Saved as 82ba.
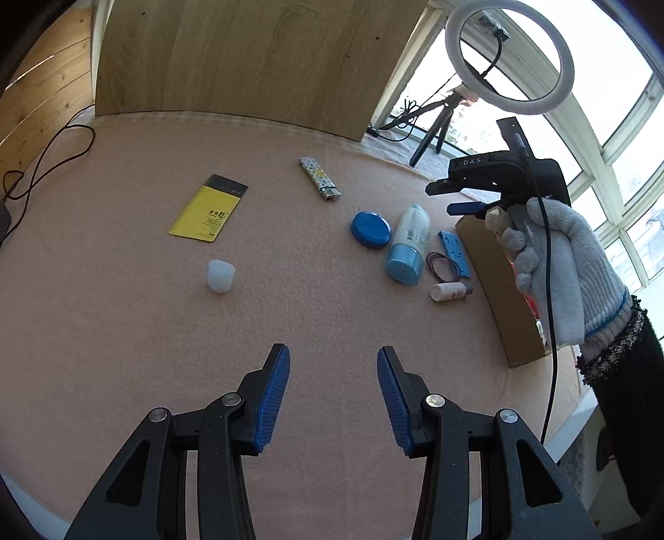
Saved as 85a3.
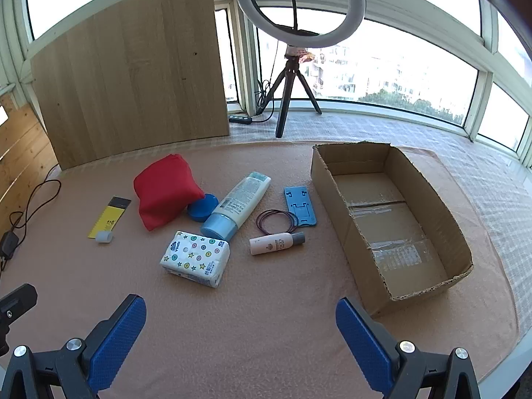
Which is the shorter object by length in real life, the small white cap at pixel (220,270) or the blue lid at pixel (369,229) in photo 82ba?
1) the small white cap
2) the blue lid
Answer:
1
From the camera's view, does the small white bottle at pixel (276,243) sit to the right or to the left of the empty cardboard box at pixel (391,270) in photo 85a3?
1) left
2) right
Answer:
1
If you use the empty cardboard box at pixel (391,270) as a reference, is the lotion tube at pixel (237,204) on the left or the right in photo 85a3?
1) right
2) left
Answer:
2
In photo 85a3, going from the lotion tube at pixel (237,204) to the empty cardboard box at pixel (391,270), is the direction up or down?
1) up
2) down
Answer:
2
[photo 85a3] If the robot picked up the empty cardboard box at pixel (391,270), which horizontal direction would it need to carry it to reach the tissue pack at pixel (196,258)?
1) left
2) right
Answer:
1
